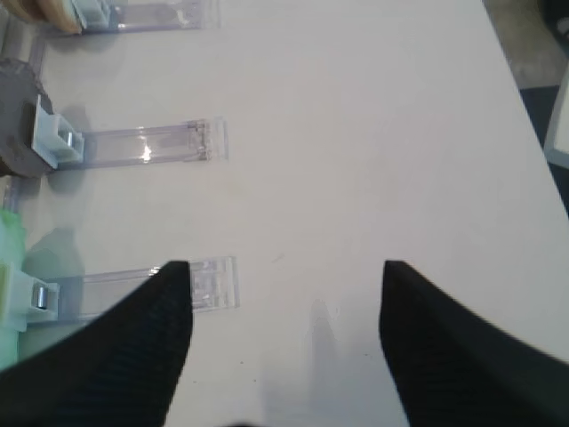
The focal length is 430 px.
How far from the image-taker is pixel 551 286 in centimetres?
32.9

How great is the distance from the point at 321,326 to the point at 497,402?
261mm

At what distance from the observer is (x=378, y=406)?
0.294m

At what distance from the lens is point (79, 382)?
6.3 cm

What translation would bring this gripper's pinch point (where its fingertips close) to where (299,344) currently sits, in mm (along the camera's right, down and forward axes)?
(9, 78, 186)

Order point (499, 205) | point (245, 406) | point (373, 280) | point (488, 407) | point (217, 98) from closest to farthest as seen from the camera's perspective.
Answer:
1. point (488, 407)
2. point (245, 406)
3. point (373, 280)
4. point (499, 205)
5. point (217, 98)

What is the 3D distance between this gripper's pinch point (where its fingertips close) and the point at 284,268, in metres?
0.210

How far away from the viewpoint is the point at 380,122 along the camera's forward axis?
38.8 centimetres

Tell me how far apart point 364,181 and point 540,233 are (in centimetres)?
14.2

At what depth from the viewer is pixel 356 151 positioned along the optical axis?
375 mm

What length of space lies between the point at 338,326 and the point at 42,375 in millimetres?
268

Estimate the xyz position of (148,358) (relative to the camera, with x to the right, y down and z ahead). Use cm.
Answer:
(-2.8, 3.2, 8.8)

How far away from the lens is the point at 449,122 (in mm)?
389

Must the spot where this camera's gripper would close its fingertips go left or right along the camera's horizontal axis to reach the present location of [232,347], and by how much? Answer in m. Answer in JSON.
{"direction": "left", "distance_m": 0.038}

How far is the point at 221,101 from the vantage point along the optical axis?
393 millimetres

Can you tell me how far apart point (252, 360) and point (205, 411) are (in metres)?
0.044

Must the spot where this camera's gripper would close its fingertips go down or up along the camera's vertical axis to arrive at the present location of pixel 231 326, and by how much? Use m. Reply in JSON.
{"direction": "down", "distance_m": 0.066}

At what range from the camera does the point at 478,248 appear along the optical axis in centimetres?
34.0

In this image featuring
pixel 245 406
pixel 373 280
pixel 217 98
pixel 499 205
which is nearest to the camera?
pixel 245 406

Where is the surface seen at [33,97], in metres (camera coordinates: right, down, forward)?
(-0.193, -0.078, 0.334)

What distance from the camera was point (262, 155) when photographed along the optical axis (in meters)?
0.371

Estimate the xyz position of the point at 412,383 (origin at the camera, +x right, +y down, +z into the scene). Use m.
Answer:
(0.028, 0.041, 0.098)

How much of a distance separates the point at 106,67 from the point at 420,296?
39.6 cm

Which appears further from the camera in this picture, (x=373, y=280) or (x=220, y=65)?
(x=220, y=65)

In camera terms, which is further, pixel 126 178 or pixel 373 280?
pixel 126 178

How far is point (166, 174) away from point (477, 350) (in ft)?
1.049

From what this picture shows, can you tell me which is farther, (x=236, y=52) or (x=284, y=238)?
(x=236, y=52)
